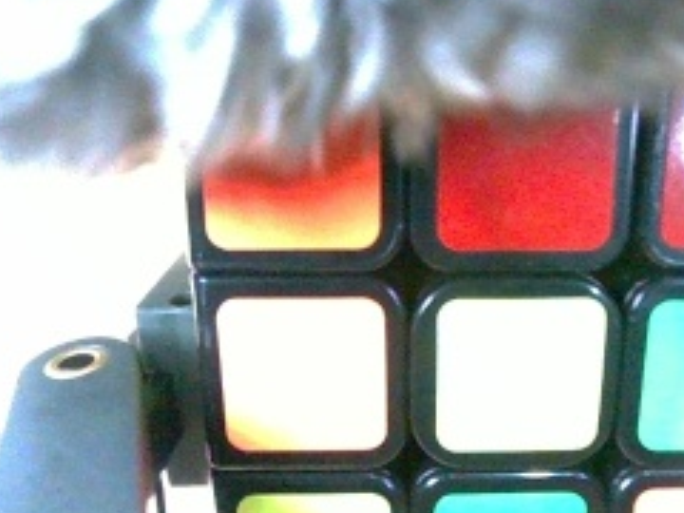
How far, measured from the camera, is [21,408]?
6.6 centimetres

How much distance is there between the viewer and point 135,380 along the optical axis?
7.0 centimetres

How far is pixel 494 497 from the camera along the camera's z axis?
0.235 feet

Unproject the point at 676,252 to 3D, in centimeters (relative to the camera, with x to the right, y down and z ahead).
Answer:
(3.6, 0.0, 6.2)

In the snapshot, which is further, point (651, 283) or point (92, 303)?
point (92, 303)

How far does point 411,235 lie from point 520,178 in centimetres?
1.3

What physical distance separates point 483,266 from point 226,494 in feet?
0.136

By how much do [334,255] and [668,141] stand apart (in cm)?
3.7

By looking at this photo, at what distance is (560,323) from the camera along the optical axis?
6.6 centimetres

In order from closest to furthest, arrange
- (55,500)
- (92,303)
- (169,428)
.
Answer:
(55,500) → (169,428) → (92,303)

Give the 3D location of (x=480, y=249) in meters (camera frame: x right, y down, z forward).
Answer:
(0.015, -0.001, 0.065)

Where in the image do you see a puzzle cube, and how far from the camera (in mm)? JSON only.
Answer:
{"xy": [511, 371], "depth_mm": 68}

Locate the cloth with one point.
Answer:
(420,12)

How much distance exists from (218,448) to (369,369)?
0.069 ft

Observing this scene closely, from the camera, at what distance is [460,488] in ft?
0.236

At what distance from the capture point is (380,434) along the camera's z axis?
0.072 metres

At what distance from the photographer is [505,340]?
6.7 centimetres

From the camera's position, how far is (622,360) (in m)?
0.066

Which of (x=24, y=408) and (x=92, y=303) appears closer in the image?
(x=24, y=408)
